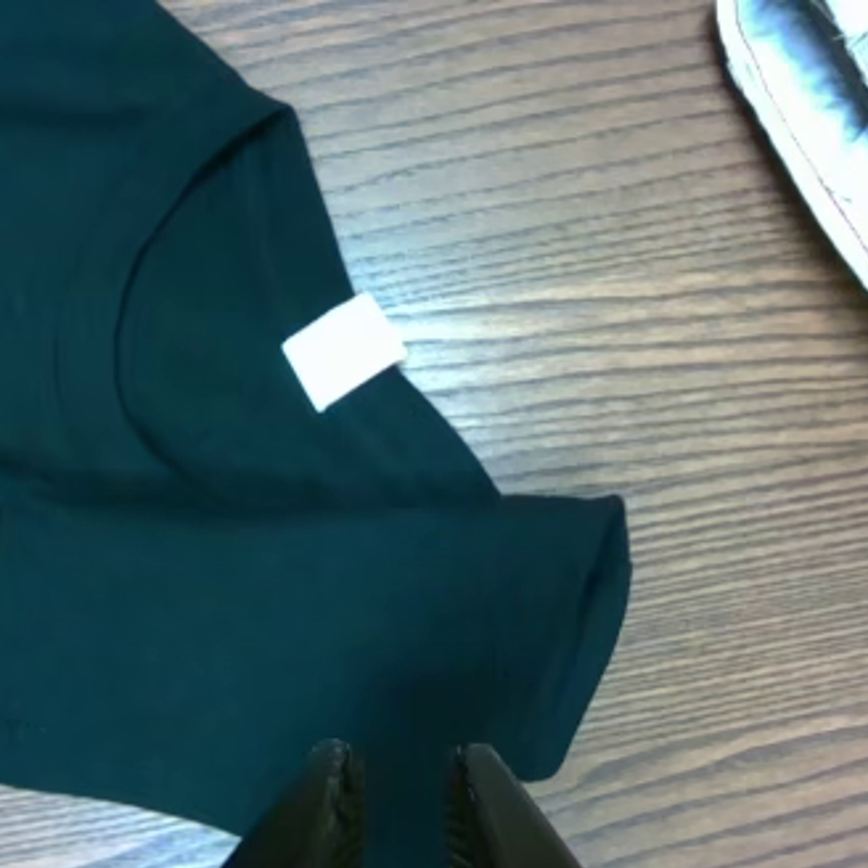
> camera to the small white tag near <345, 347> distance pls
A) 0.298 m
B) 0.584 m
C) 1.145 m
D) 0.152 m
A)
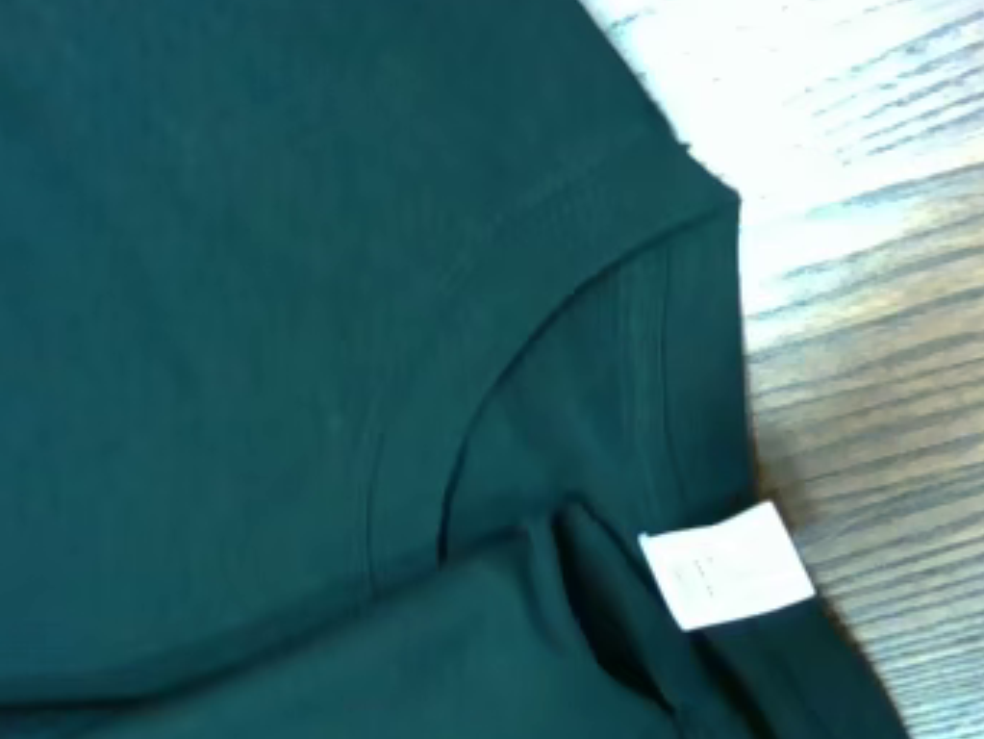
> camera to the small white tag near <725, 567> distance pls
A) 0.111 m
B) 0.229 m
B)
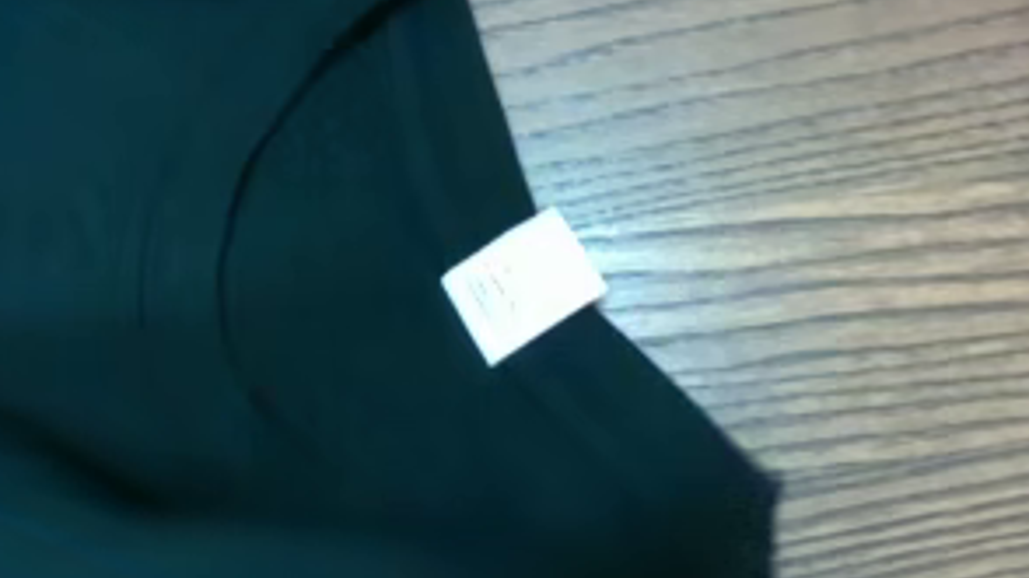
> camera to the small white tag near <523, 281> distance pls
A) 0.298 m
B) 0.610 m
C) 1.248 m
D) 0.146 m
A)
